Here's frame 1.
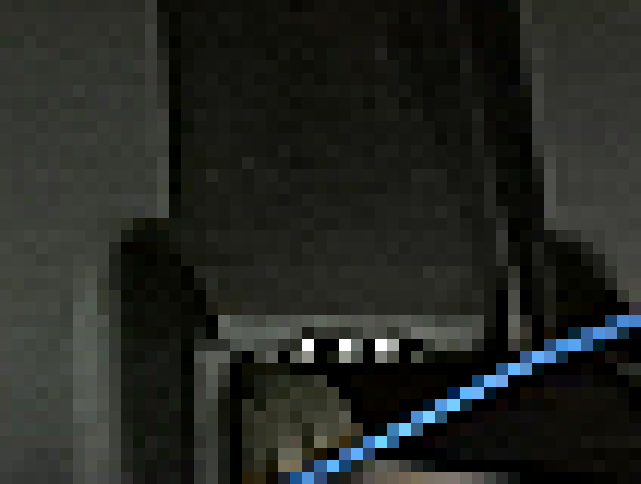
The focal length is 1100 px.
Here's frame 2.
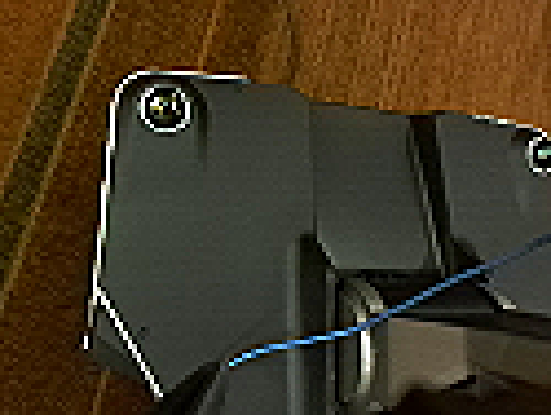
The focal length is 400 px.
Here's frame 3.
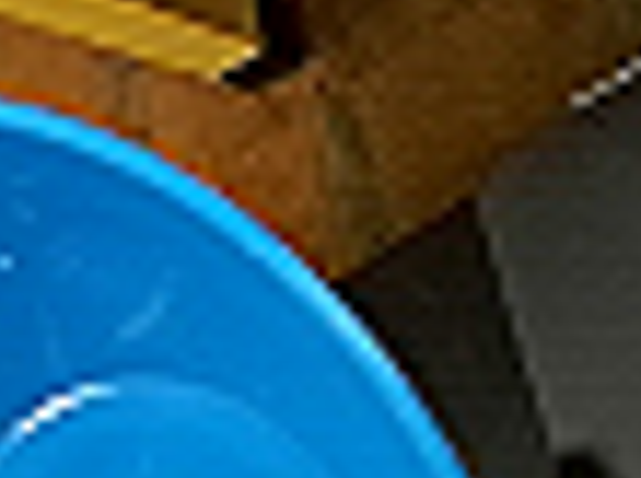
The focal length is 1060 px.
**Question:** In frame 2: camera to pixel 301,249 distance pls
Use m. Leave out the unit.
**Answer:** 0.433

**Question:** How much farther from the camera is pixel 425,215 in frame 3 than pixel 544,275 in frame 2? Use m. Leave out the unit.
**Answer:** 0.429

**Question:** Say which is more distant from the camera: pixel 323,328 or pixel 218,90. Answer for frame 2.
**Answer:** pixel 218,90

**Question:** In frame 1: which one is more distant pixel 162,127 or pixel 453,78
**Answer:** pixel 453,78

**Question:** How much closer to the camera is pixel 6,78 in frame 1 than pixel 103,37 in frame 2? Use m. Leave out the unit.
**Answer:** 0.277

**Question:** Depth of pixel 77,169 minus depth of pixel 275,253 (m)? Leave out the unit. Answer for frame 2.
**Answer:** 0.242

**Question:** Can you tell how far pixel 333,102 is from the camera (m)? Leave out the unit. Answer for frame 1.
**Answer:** 0.537

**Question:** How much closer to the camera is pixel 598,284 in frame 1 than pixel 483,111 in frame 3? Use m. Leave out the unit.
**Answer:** 0.404

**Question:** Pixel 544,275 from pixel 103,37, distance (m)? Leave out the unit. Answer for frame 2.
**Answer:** 0.800

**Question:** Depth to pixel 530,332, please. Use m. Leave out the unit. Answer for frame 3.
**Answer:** 0.573

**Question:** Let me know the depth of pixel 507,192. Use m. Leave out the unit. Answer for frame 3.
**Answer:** 0.606

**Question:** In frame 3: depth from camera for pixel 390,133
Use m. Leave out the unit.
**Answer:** 1.022

